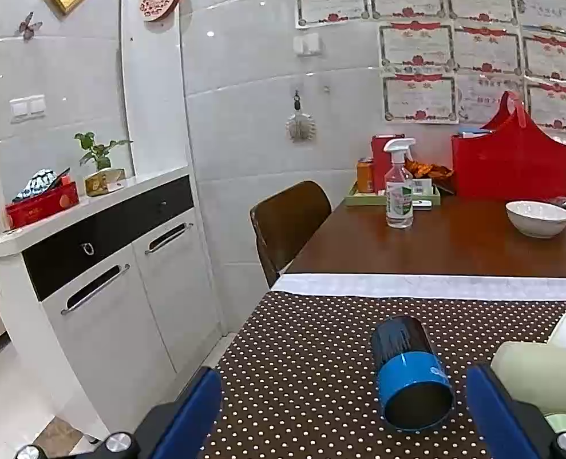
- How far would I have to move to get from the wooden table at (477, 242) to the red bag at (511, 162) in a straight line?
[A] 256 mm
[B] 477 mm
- B
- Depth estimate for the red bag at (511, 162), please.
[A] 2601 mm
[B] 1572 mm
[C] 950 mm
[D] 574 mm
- C
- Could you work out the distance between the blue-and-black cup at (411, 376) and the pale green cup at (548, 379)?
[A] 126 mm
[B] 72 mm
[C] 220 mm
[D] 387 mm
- A
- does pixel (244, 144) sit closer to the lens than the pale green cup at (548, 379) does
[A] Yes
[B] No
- B
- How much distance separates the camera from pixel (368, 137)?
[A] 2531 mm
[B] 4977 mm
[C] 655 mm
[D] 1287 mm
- D
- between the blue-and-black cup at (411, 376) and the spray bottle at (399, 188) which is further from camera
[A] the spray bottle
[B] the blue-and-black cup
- A
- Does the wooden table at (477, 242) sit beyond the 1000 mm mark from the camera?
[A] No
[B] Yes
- A
